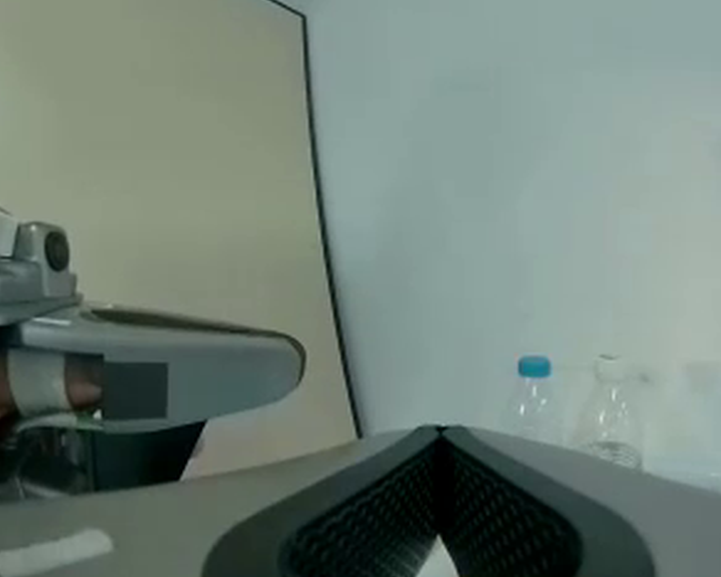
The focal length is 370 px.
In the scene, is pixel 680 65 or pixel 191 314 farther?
pixel 191 314

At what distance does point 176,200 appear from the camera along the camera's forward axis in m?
0.600

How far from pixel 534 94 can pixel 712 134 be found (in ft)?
0.849

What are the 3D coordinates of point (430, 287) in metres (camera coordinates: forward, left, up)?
(0.610, -0.115, 0.001)

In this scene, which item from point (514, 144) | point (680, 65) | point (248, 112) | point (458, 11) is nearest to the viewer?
point (680, 65)

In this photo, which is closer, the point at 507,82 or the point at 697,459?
the point at 697,459

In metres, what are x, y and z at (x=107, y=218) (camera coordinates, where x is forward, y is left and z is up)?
(0.530, 0.384, 0.096)

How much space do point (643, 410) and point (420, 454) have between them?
0.456m

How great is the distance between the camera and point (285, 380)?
148 mm

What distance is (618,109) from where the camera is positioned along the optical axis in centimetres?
38.1

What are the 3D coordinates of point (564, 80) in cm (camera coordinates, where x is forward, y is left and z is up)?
(43.0, -28.1, 30.2)

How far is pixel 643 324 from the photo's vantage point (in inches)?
15.02

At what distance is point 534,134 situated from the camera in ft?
1.542

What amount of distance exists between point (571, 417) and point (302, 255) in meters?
0.548

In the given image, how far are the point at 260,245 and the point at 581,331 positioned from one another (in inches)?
21.59

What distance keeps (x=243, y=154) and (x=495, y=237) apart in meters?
0.494

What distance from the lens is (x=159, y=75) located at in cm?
61.0

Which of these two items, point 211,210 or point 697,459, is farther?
point 211,210

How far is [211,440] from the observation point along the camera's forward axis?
1.821 feet

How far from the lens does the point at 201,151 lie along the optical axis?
64.3 centimetres

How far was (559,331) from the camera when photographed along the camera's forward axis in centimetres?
46.1

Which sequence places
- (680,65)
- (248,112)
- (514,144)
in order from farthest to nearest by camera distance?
1. (248,112)
2. (514,144)
3. (680,65)

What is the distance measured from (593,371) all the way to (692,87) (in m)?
0.404
